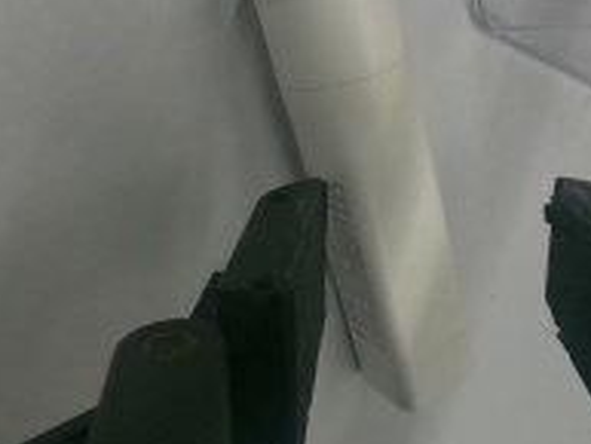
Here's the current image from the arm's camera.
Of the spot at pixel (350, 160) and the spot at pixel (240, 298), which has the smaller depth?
spot at pixel (240, 298)
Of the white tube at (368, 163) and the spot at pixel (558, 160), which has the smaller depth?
white tube at (368, 163)
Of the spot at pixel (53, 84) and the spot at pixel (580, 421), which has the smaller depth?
spot at pixel (53, 84)
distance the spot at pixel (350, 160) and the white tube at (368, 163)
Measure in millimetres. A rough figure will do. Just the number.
3
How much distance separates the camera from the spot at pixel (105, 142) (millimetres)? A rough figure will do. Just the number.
117
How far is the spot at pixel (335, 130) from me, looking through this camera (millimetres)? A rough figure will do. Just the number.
113
